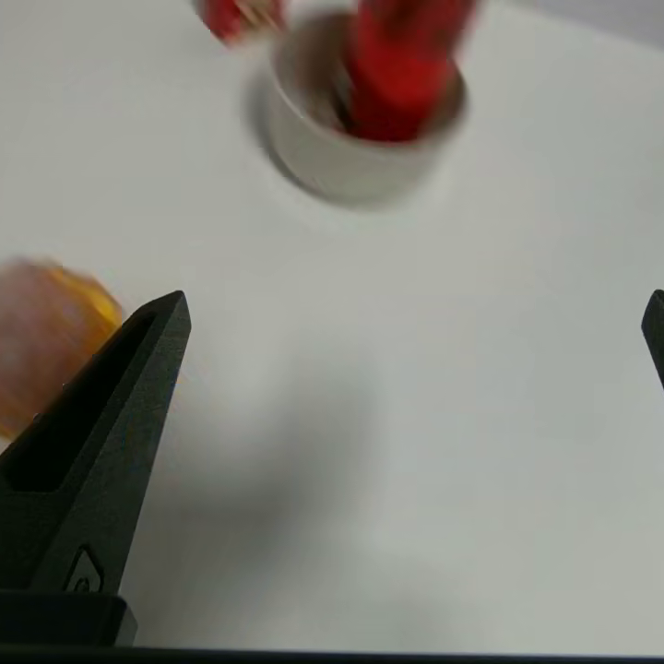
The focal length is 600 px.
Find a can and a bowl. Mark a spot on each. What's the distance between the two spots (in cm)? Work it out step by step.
Can: pixel (403, 73), depth ≈ 32.4 cm
Bowl: pixel (330, 158), depth ≈ 33.0 cm
Offset in the image plane ≈ 5.9 cm
Depth offset = 33.0 - 32.4 = 0.6 cm
Total distance = √(offset in the image plane² + depth offset²) = √(5.9² + 0.6²) = 5.9 cm
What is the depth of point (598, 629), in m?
0.28
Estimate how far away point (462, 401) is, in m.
0.32
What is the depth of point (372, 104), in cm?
34.5
